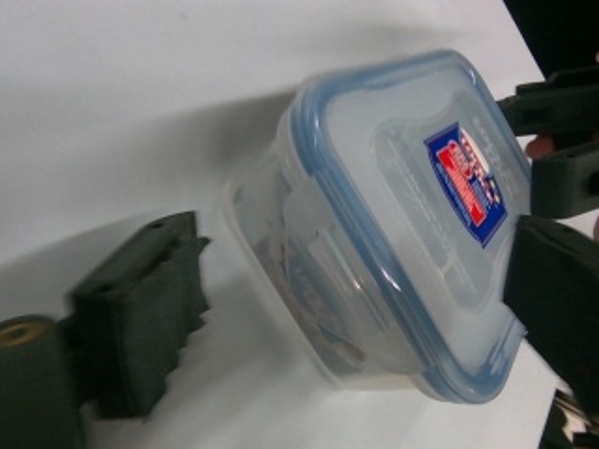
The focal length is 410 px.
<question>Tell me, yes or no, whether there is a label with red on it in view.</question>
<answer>Yes, there is a blue and red label in view.</answer>
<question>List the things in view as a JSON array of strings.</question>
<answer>["clear plastic container", "blue-rimmed lid", "blue and red label", "dark gripper jaws", "white surface", "part of a person's fingers"]</answer>
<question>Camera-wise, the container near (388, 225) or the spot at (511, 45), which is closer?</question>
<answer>The container near (388, 225)</answer>
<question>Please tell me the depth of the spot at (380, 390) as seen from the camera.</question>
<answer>143 millimetres</answer>
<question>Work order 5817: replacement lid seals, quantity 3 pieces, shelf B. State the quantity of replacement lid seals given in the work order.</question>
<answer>The work order gives a quantity of 3 pieces.</answer>
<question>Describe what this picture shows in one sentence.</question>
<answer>A clear plastic container with a blue-rimmed lid is tilted on a white surface between the dark jaws of a gripper.</answer>
